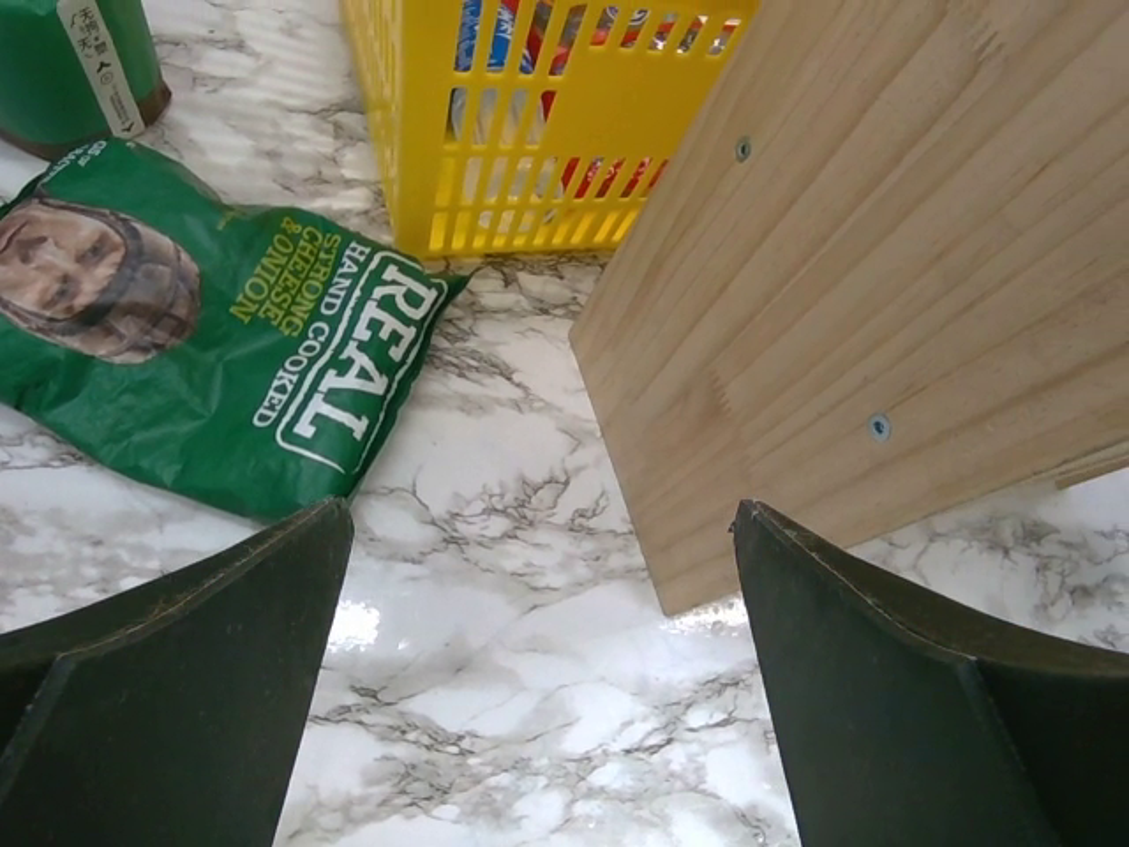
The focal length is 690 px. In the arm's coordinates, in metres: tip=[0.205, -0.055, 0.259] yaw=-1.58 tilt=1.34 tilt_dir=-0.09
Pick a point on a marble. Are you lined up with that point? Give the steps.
Marble: pixel (512, 697)
Where the gripper would land if it went straight down: (411, 664)
Offset right in the image ≈ 0.055 m
Offset up in the image ≈ -0.015 m
Image right, in the arm's axes = (cos(yaw), sin(yaw)) = (cos(-1.58), sin(-1.58)) = (-0.009, -1.000)
Image up, in the arm's axes = (-sin(yaw), cos(yaw)) = (1.000, -0.009)
Move = offset right × image right + offset up × image up = 0.055 × (-0.009, -1.000) + (-0.015) × (1.000, -0.009) = (-0.015, -0.055) m
Goal = tip + move = (0.205, -0.055) + (-0.015, -0.055) = (0.190, -0.110) m
Distance to move = √((-0.015)² + (-0.055)²) = 0.057 m
Lined up (within 0.02 m)? 0.057 ≥ 0.02, so no
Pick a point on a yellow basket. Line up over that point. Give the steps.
Yellow basket: pixel (551, 175)
Where the gripper would land if it went straight down: (411, 664)
Offset right in the image ≈ 0.045 m
Offset up in the image ≈ 0.262 m
Image right, in the arm's axes = (cos(yaw), sin(yaw)) = (cos(-1.58), sin(-1.58)) = (-0.009, -1.000)
Image up, in the arm's axes = (-sin(yaw), cos(yaw)) = (1.000, -0.009)
Move = offset right × image right + offset up × image up = 0.045 × (-0.009, -1.000) + 0.262 × (1.000, -0.009) = (0.262, -0.047) m
Goal = tip + move = (0.205, -0.055) + (0.262, -0.047) = (0.467, -0.102) m
Distance to move = √(0.262² + (-0.047)²) = 0.266 m
Lined up before moving (within 0.02 m)? 0.266 ≥ 0.02, so no
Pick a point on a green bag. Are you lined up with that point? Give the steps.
Green bag: pixel (224, 352)
Where the gripper would land if it went straight down: (411, 664)
Offset right in the image ≈ -0.115 m
Offset up in the image ≈ 0.150 m
Image right, in the arm's axes = (cos(yaw), sin(yaw)) = (cos(-1.58), sin(-1.58)) = (-0.009, -1.000)
Image up, in the arm's axes = (-sin(yaw), cos(yaw)) = (1.000, -0.009)
Move = offset right × image right + offset up × image up = -0.115 × (-0.009, -1.000) + 0.150 × (1.000, -0.009) = (0.151, 0.114) m
Goal = tip + move = (0.205, -0.055) + (0.151, 0.114) = (0.356, 0.059) m
Distance to move = √(0.151² + 0.114²) = 0.189 m
Lined up (within 0.02 m)? 0.189 ≥ 0.02, so no
